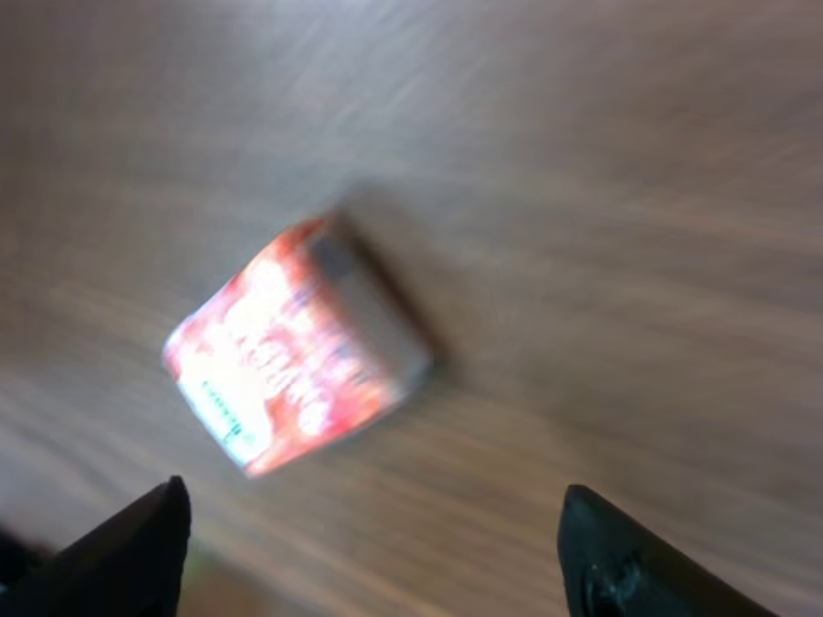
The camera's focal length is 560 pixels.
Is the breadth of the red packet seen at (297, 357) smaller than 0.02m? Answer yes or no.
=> no
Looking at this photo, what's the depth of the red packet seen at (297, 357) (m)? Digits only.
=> 0.156
